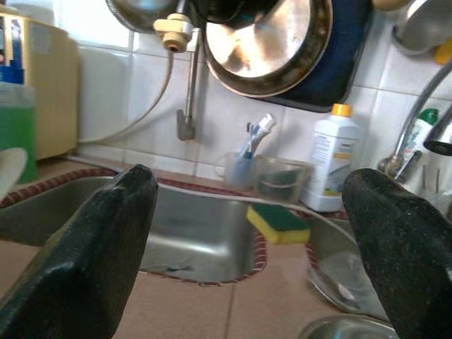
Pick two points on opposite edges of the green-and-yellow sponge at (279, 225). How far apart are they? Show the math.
Physical span ≈ 9.8 cm
Edge pixels: (250, 222), (308, 228)
Span in pixels = √((308 - 250)² + (228 - 222)²) = 58 px
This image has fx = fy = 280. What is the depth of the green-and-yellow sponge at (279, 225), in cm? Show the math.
Distance = focal length × physical span / span in pixels = 280 × 9.8 / 58 = 47.3 cm
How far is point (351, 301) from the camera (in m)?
0.312
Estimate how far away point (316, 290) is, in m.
0.336
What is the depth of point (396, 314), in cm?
7.1
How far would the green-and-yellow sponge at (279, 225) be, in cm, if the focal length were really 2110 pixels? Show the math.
Distance = focal length × physical span / span in pixels = 2110 × 9.8 / 58 = 356.5 cm
